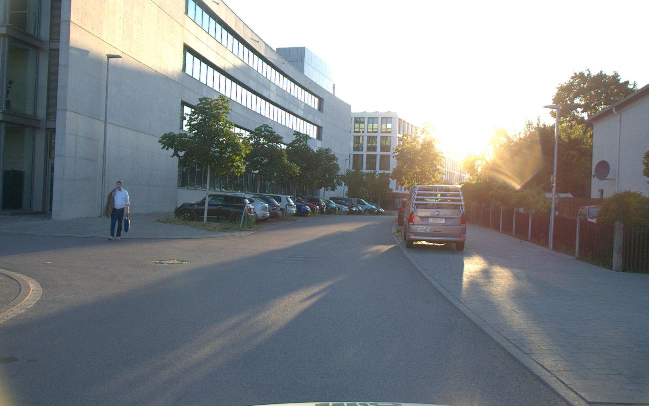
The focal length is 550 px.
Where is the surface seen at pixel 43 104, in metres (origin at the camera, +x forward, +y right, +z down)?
(25.12, -13.19, -4.20)

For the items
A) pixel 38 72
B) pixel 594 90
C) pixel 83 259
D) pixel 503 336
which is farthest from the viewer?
pixel 594 90

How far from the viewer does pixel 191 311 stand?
287 inches

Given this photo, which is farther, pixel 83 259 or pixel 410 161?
pixel 410 161

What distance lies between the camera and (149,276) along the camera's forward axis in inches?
415

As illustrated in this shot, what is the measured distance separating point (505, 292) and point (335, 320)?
3732 millimetres

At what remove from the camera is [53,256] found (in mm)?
13113

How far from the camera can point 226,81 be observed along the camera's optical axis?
141ft

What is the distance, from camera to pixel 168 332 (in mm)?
6260

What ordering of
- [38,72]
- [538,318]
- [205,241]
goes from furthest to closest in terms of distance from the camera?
[38,72] > [205,241] > [538,318]

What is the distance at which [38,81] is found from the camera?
25.1 meters

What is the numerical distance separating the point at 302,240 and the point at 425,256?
5600 mm

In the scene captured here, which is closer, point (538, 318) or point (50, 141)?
point (538, 318)

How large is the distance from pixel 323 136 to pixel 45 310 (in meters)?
65.0

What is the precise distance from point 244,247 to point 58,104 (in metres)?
11.4

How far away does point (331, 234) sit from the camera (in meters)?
22.9

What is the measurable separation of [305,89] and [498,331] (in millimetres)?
60296

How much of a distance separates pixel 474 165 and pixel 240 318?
98.6 feet

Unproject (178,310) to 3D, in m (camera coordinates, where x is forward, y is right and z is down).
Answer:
(7.44, -2.06, 1.43)

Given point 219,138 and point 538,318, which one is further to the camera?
point 219,138

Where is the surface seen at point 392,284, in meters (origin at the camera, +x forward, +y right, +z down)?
(10.11, 1.16, 1.49)

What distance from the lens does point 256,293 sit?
28.9 feet

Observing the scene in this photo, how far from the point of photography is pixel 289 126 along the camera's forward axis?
2371 inches
